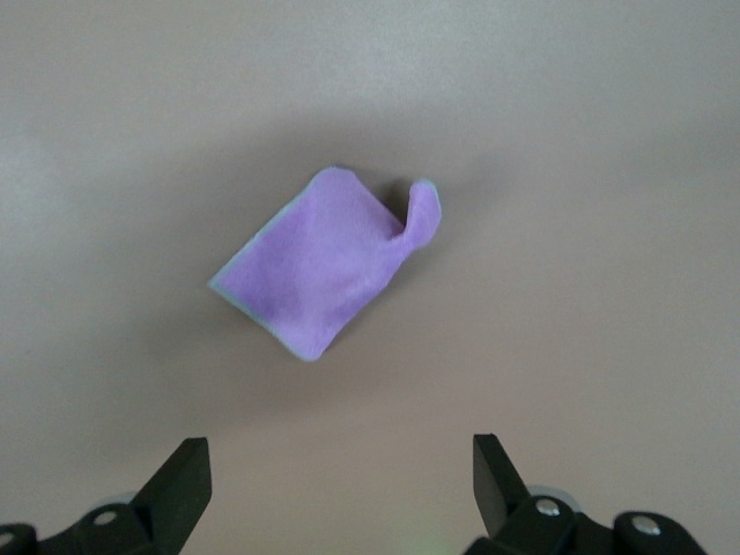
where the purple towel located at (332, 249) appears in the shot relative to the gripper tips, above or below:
above
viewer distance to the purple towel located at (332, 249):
15 in
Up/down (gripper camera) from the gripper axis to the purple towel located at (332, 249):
up
